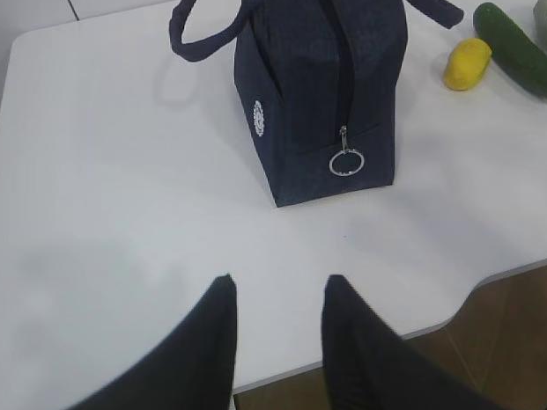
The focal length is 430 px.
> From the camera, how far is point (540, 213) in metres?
0.389 m
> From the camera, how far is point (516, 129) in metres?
0.444 m
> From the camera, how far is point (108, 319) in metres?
0.371 m
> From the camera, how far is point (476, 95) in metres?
0.475 m
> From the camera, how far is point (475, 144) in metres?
0.438 m
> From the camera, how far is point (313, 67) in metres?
0.300 m
